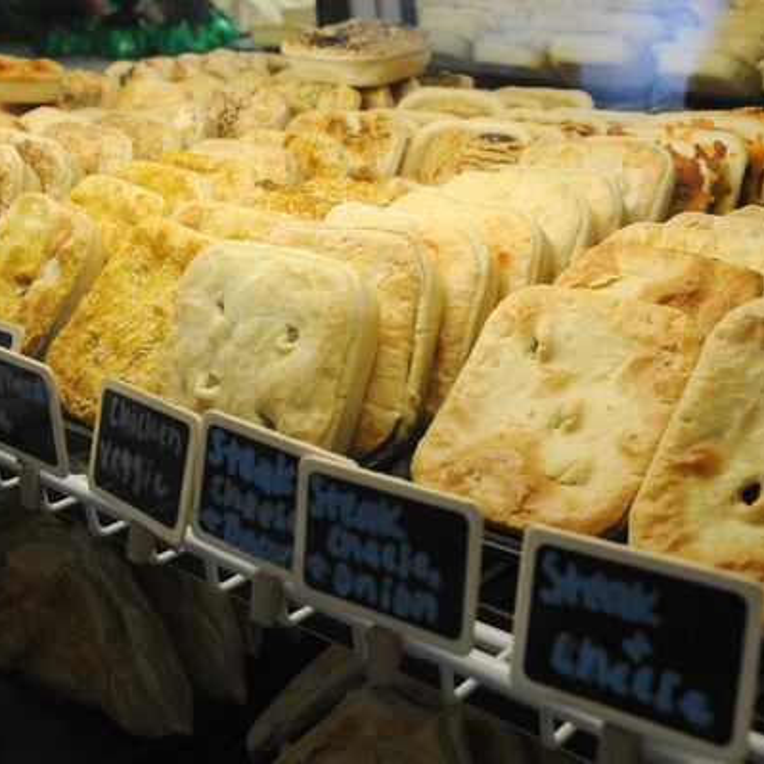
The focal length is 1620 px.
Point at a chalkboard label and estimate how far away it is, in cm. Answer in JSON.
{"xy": [389, 552], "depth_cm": 54.1}
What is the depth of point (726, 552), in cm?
54.8
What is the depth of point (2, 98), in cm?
119.0
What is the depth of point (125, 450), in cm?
62.8
